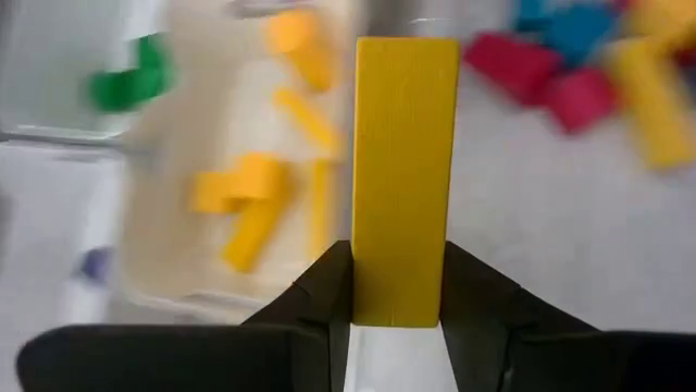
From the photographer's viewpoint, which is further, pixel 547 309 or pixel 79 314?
pixel 79 314

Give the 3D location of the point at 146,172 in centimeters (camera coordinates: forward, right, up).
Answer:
(23.1, -13.5, 1.8)

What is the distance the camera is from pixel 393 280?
3.63 inches

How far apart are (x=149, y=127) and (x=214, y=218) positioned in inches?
3.31

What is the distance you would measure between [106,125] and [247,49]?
0.164m

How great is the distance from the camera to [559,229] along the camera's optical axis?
0.731 feet

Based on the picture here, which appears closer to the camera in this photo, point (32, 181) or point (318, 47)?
point (318, 47)

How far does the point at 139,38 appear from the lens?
0.307 m

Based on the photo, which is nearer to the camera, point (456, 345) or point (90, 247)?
point (456, 345)

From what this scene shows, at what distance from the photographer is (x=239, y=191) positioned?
23.3 centimetres

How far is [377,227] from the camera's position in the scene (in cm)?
9.1

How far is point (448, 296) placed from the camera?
0.090 meters

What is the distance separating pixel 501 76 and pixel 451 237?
0.361ft

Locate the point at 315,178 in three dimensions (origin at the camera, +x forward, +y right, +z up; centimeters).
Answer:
(24.2, -2.4, 1.5)

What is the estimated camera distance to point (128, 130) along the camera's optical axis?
223mm

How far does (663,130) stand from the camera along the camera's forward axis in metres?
0.201

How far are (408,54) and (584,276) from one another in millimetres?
203
